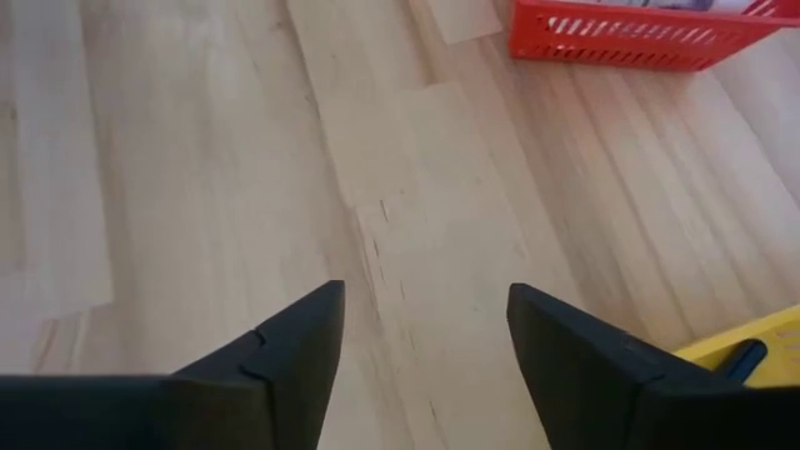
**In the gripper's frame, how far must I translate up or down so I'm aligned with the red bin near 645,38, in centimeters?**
Move the gripper 7.6 cm up.

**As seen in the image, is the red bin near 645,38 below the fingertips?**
No.

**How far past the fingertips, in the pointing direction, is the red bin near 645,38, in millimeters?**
Something like 152 mm.

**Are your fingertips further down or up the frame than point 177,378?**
In the frame, the fingertips appear further up.

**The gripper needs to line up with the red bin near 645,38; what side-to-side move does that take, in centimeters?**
Should be 12.8 cm to the right.

